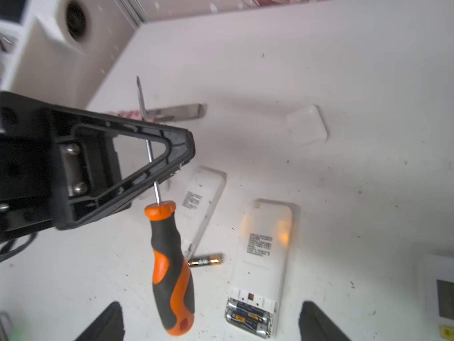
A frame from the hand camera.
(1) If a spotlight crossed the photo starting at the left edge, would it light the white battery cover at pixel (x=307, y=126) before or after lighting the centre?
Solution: after
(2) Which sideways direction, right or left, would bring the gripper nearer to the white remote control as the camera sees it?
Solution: right
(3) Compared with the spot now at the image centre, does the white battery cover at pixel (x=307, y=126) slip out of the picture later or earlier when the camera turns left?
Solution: earlier
